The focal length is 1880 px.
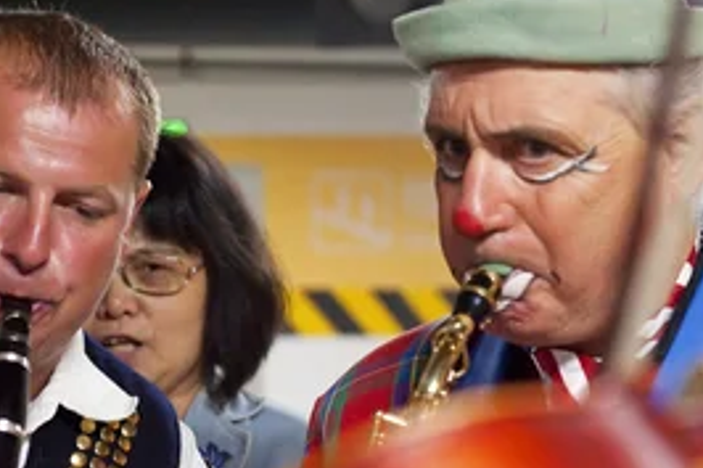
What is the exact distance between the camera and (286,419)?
3.53 m

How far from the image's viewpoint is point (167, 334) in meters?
3.30

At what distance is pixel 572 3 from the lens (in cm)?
182

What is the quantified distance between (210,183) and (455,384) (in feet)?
4.54

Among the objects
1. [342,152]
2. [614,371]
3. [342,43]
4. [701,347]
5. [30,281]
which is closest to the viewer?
[614,371]

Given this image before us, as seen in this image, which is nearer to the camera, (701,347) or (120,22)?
(701,347)

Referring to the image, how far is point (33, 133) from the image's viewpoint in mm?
2135

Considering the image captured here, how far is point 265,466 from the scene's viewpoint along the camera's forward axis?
10.9 ft

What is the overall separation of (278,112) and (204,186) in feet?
21.8

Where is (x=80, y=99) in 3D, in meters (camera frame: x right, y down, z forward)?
(-0.31, -0.15, 2.17)

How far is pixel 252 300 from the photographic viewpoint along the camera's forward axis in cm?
336

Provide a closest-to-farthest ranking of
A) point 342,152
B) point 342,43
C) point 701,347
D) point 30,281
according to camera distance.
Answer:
point 701,347, point 30,281, point 342,43, point 342,152

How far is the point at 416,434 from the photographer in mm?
559

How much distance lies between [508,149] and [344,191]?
7.67 meters

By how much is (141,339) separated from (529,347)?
1.37m

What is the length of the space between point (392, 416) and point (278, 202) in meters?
7.68

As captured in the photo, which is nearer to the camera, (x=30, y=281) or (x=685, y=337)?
(x=685, y=337)

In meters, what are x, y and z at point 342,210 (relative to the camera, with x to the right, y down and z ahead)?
(-0.05, -0.12, 9.45)

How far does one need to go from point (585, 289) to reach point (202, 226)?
5.05ft

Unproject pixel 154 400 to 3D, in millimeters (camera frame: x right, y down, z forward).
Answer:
(-252, 213, 2405)

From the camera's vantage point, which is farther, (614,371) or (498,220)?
(498,220)

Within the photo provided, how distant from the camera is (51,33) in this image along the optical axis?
2.25 metres

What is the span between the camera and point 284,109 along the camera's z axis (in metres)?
9.95
